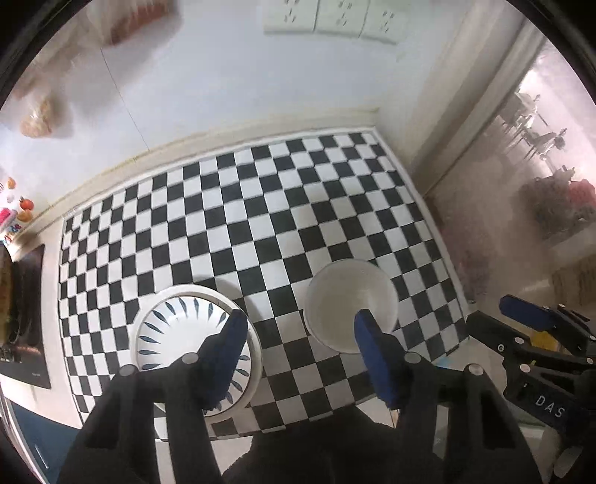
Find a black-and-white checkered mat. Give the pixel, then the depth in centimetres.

<260, 231>, 42.7 centimeters

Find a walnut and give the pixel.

not visible

